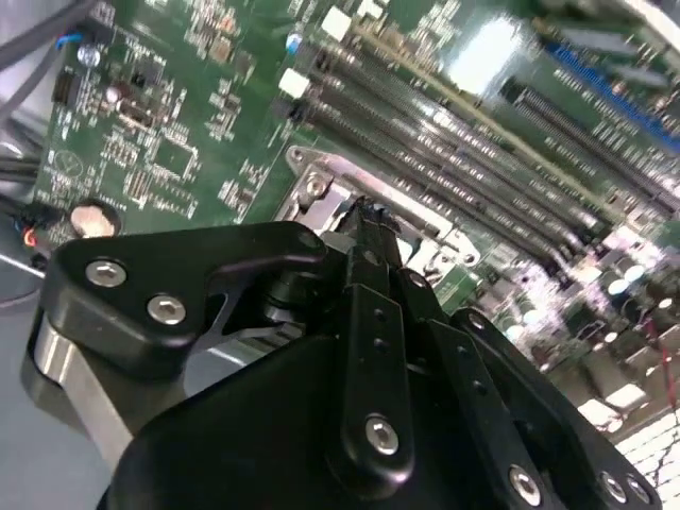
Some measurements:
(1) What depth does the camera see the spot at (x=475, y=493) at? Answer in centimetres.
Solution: 6.4
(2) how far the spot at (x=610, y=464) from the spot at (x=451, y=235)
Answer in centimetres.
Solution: 12.2
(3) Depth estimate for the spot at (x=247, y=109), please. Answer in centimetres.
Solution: 16.9
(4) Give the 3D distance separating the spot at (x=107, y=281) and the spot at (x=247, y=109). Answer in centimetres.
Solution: 11.8
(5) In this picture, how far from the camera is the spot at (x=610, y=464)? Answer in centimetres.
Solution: 8.2
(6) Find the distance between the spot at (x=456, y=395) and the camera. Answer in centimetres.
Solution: 7.8
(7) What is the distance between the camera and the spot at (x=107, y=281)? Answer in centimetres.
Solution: 7.0
